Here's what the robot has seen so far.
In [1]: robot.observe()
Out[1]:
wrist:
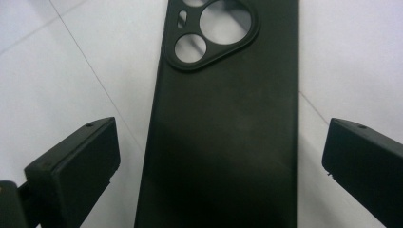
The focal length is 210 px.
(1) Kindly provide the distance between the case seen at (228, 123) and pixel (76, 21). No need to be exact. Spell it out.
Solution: one hundred twenty-two millimetres
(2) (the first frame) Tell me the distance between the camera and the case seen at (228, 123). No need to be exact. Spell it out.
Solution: one hundred seven millimetres
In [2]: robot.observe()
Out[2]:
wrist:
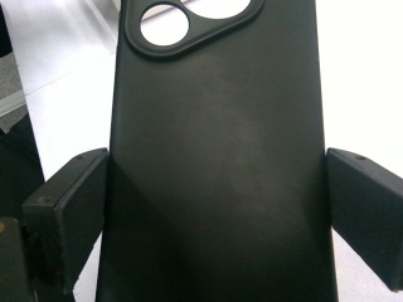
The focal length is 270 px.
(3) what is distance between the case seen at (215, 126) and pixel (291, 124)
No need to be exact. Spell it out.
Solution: twenty-four millimetres
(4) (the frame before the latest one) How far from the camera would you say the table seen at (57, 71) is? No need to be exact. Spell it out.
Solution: one hundred thirty millimetres
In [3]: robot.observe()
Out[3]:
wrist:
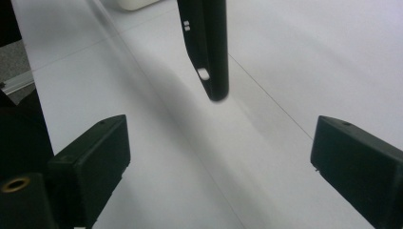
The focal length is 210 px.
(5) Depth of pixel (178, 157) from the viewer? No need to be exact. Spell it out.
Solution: one hundred eighty-one millimetres
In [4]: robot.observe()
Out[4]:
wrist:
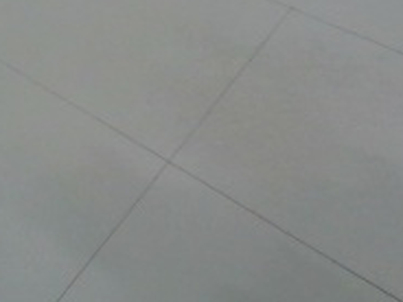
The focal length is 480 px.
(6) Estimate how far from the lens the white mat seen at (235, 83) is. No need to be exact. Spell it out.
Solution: two hundred six millimetres
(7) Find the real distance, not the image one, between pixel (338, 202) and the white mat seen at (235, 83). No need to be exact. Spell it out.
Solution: sixty-six millimetres
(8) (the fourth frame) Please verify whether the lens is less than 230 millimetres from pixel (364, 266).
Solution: yes
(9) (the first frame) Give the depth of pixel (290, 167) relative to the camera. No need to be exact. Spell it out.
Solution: one hundred one millimetres
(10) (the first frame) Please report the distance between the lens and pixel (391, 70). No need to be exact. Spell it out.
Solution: one hundred fifteen millimetres
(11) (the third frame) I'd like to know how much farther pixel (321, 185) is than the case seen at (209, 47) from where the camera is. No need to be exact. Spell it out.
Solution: sixty-five millimetres
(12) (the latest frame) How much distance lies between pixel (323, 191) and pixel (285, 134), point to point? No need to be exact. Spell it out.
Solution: twenty-eight millimetres
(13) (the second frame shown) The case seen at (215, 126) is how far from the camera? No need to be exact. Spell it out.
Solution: eighty-five millimetres
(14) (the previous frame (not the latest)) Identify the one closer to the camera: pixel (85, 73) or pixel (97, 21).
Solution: pixel (85, 73)
